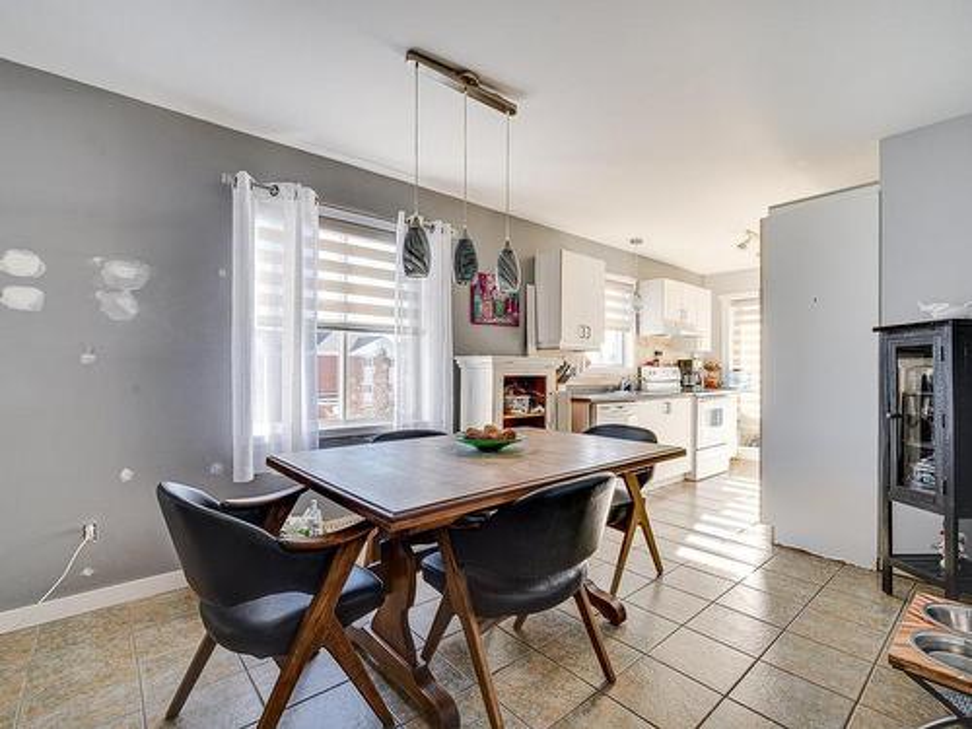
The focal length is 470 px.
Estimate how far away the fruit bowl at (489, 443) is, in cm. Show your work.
Opposite edges: (458, 439), (521, 439)
Physical span ≈ 28.5 cm
Apparent span = 521 - 458 = 63 px
Depth = focal length * physical span / apparent span = 470 * 28.5 / 63 = 212.6 cm
